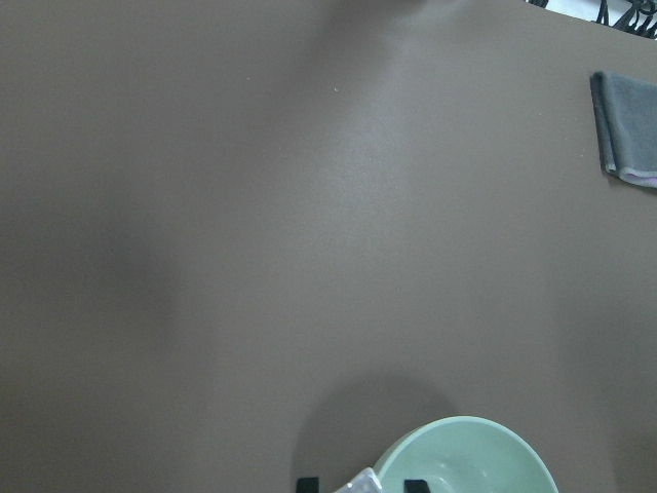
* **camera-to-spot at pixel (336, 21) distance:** 42 centimeters
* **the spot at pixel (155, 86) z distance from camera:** 35 centimeters
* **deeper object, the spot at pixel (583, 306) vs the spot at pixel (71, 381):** the spot at pixel (583, 306)
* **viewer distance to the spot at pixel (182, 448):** 29 centimeters
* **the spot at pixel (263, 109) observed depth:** 37 centimeters
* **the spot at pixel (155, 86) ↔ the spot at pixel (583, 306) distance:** 39 centimeters
